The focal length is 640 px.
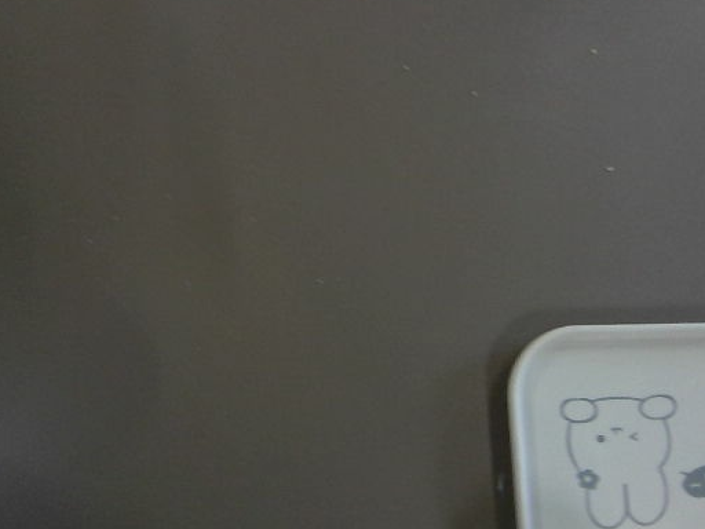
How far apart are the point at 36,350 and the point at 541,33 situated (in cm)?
29.5

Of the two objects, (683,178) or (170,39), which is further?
(683,178)

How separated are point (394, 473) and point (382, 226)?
0.119 m

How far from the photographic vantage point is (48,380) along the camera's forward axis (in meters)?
0.296

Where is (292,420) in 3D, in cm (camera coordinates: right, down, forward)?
(-2.8, 7.4, 30.7)

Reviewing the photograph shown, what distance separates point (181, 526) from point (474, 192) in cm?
21.3

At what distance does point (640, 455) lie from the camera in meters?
0.323

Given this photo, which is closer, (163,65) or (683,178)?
(163,65)

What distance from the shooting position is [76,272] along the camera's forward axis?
30.0 cm

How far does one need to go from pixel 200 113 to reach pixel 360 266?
0.355 ft

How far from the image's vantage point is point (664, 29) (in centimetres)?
34.1

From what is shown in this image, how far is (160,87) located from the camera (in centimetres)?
30.9

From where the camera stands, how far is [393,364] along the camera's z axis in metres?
0.313

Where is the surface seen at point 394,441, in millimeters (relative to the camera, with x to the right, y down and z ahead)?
(20, 85, 311)

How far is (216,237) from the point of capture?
308mm

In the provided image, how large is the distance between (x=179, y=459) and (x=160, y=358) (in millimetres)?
47

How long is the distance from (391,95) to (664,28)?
0.505 ft

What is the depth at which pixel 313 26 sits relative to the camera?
32.0 cm

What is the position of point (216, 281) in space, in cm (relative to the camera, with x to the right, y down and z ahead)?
(-6.5, 0.8, 30.7)

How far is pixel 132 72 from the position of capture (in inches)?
12.14

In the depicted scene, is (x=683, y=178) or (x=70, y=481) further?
(x=683, y=178)
